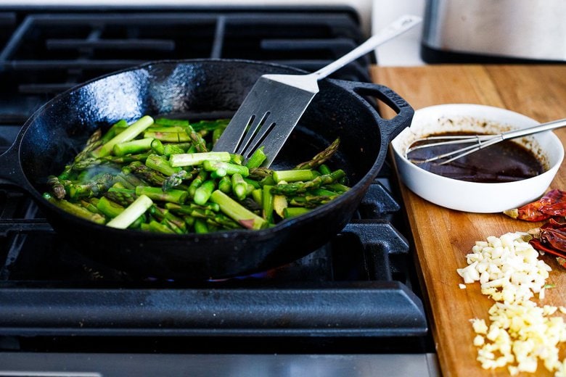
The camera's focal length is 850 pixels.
Prompt: What does the white ceramic bowl measure lengthwise, in inches? Reply in plain English.
Response: My estimate is 6 inches.

Prompt: From where this photo was taken, how far away is the metal spatula, in inches? Reply in plain English.
Response: About 29 inches from the camera.

Prompt: What's the biggest dimension of the chopped asparagus near x=198, y=158, in inches? Reply in plain English.
Response: 2 inches.

Prompt: Give me the range from the camera to the green asparagus spear near x=308, y=184. (Unit: inches) Reply in plain English.
Response: 27 inches or so.

